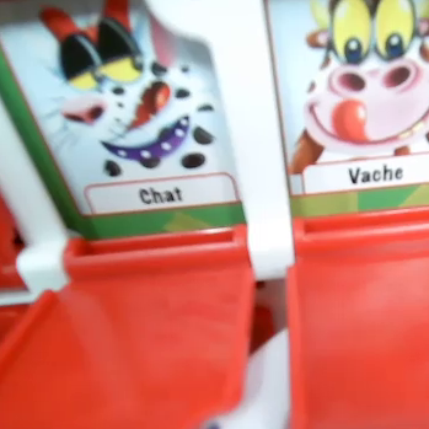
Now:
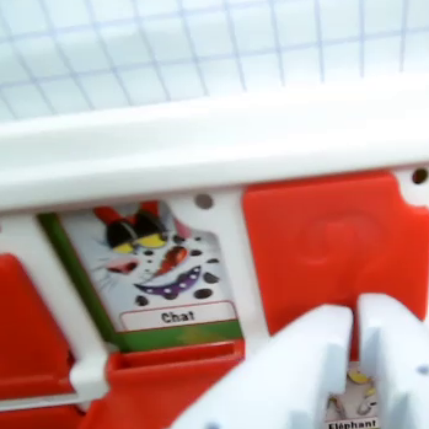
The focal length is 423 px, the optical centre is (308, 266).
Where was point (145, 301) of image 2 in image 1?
[117, 170]
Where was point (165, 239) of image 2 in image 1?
[140, 68]
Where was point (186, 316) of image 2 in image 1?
[171, 195]
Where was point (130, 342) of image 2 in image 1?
[100, 229]
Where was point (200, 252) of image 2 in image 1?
[189, 93]
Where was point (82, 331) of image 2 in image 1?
[32, 200]
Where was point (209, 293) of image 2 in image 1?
[201, 160]
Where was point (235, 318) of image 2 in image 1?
[236, 201]
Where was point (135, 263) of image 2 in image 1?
[101, 108]
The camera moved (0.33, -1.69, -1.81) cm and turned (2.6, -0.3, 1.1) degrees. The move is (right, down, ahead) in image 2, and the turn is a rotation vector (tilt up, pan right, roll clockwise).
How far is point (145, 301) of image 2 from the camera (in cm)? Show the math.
Match in image 1: (117, 170)
Lens distortion: small
Without the rotation = (117, 170) rotated by (-2.6, 0.3, -1.1) degrees = (120, 194)
Parallax in y = 194 − 301 = -107 px
Pixels from centre = 194 − 266 = -72 px
Depth = (focal length × move down − pixels from centre × move ahead) ÷ parallax = (423 × (-1.69) − (-72) × (-1.81)) ÷ (-107) = (-714.87 − 130.32) ÷ (-107) = -845.19 ÷ (-107) = 7.9 cm
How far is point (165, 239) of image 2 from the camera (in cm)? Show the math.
Match in image 1: (140, 68)
Lens distortion: small
Without the rotation = (140, 68) rotated by (-2.6, 0.3, -1.1) degrees = (142, 94)
Parallax in y = 94 − 239 = -145 px
Pixels from centre = 94 − 266 = -172 px
Depth = (focal length × move down − pixels from centre × move ahead) ÷ parallax = (423 × (-1.69) − (-172) × (-1.81)) ÷ (-145) = (-714.87 − 311.32) ÷ (-145) = -1026.19 ÷ (-145) = 7.1 cm
